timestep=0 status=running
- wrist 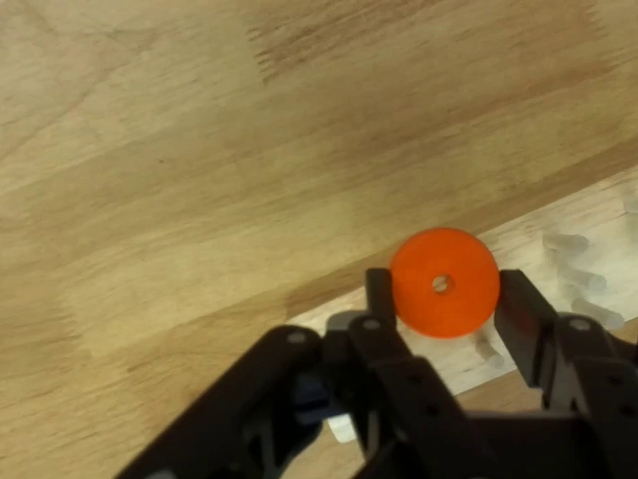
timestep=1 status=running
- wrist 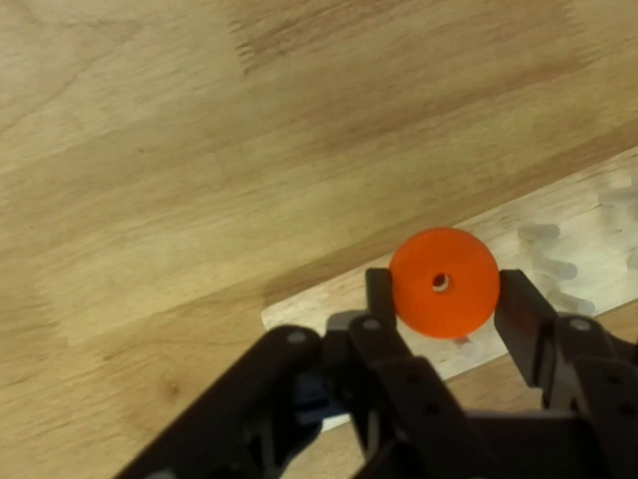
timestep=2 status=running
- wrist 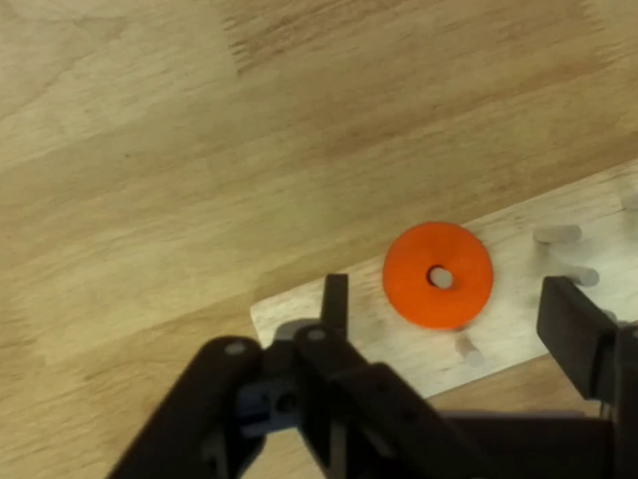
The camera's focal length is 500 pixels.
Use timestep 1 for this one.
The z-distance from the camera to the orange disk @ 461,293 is 15.3 centimeters.
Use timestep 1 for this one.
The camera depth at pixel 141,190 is 21.1 centimeters.
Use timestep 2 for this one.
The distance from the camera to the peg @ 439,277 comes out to 17.7 centimeters.
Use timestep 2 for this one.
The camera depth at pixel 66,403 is 19.9 centimeters.
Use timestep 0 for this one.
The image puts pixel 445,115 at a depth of 19.8 centimeters.
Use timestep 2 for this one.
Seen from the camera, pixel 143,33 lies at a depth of 19.6 centimeters.
